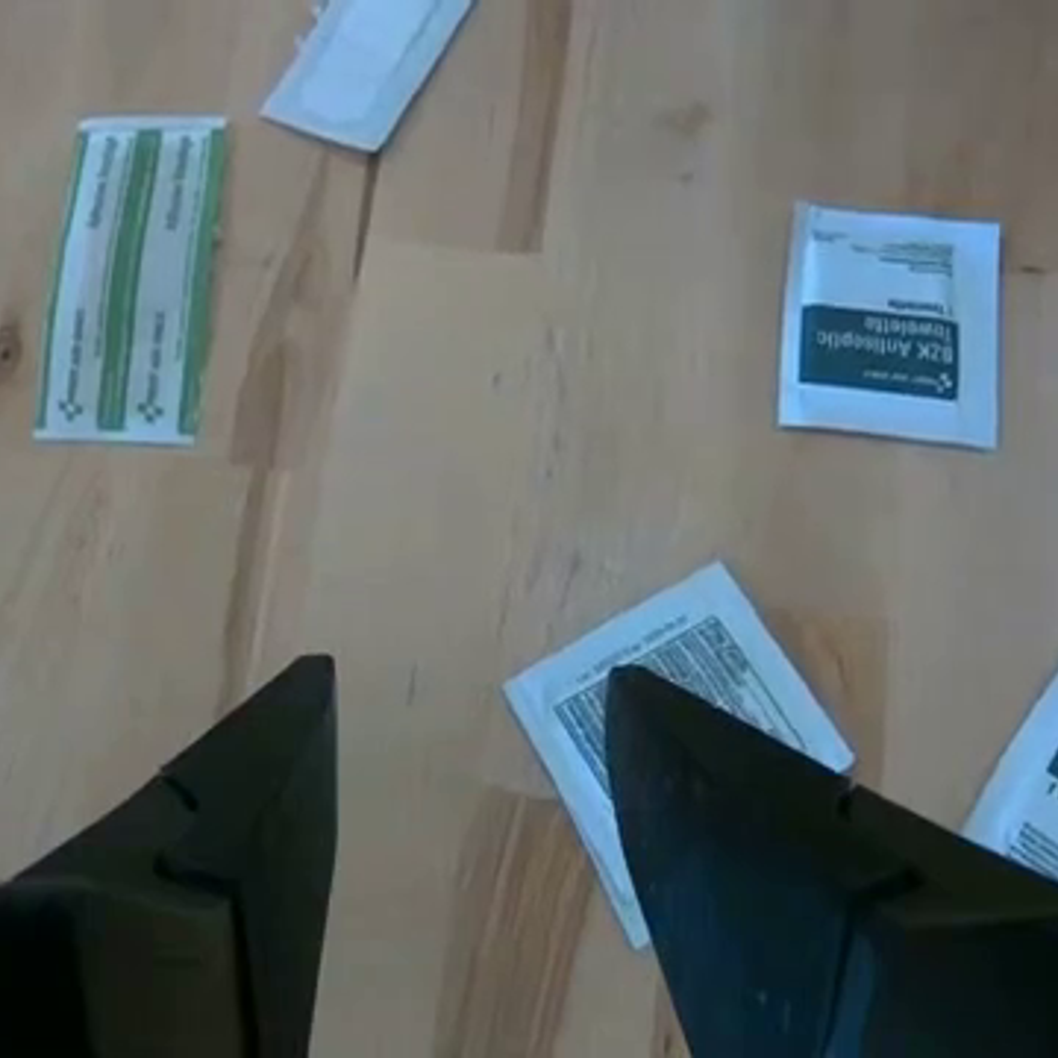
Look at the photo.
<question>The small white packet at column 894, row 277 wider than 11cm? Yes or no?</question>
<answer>no</answer>
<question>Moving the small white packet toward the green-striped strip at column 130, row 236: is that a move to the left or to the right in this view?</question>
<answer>left</answer>
